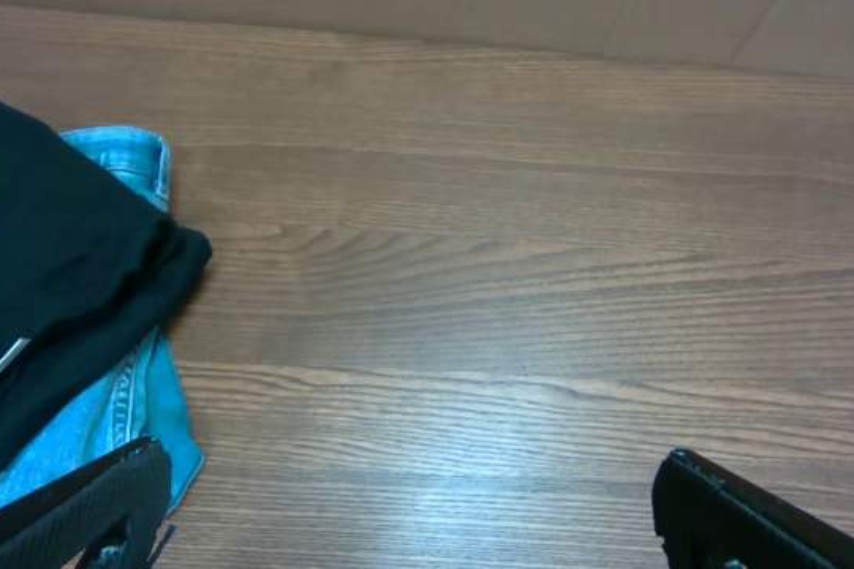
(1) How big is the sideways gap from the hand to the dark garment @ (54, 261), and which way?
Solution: 9.0 inches to the left
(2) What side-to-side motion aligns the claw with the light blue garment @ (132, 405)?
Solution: 7.0 inches to the left
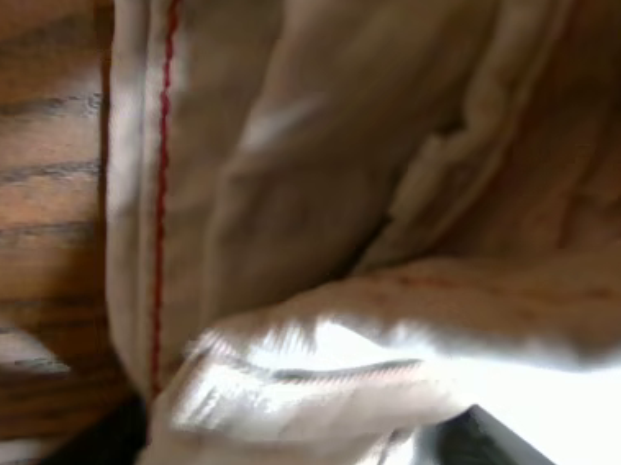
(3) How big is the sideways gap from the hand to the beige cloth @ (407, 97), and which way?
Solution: 0.6 inches to the right
